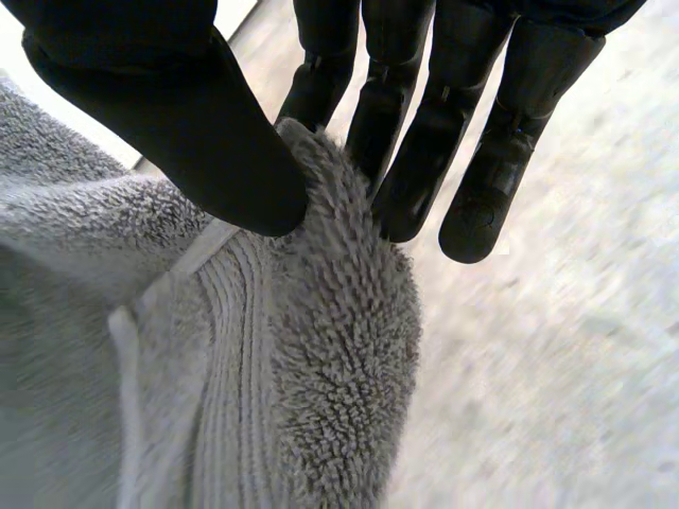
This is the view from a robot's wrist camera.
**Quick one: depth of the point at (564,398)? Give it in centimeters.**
49.1

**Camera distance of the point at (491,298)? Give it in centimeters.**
56.1

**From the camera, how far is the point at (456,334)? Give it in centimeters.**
55.6

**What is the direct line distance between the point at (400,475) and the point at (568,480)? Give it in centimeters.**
18.6

